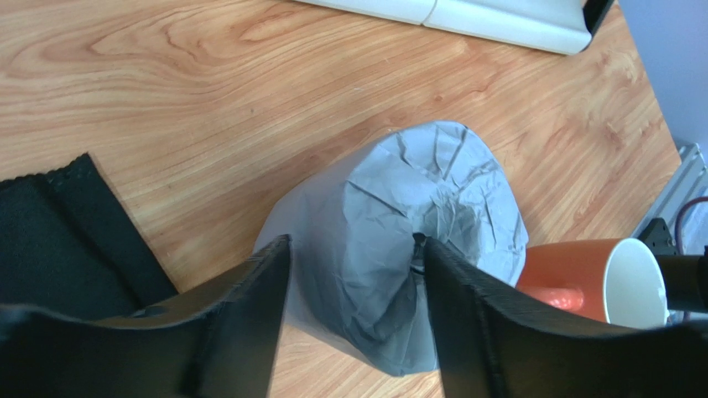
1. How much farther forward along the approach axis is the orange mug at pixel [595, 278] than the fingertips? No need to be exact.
approx. 3 cm
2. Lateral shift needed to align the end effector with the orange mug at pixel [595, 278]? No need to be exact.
15 cm to the right
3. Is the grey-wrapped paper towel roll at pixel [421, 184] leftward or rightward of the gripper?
right
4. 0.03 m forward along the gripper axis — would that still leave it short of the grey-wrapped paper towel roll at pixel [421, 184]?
no
